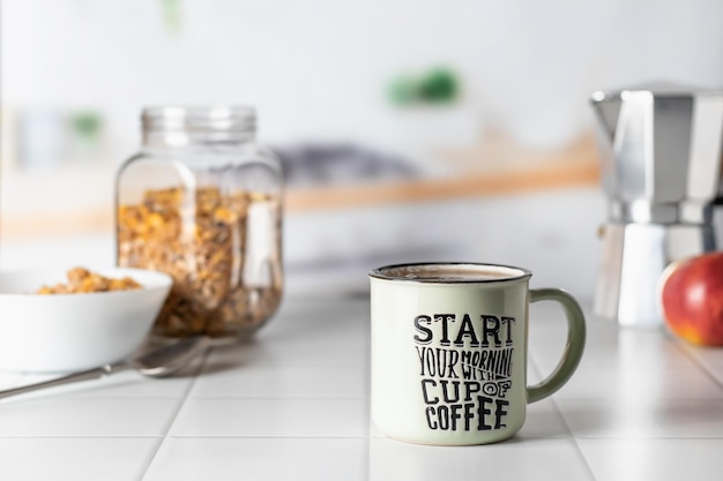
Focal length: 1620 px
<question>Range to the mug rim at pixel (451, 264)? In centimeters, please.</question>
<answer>89.2 cm</answer>
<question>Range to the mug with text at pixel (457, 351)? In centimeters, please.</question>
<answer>83.4 cm</answer>
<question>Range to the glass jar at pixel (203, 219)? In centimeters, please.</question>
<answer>110.9 cm</answer>
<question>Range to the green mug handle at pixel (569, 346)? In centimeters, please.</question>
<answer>88.4 cm</answer>
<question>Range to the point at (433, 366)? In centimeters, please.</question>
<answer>83.6 cm</answer>
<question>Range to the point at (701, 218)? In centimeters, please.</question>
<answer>117.0 cm</answer>
